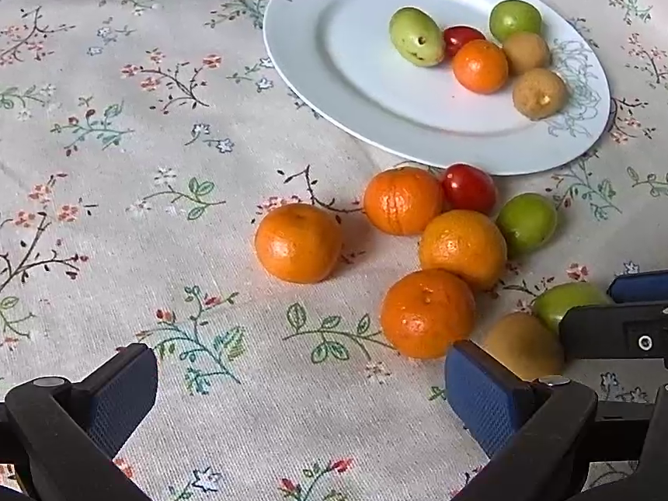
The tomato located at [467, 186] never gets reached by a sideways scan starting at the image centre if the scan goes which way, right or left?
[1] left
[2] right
[1] left
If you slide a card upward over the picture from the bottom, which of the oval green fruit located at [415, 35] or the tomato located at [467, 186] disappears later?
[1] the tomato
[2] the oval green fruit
[2] the oval green fruit
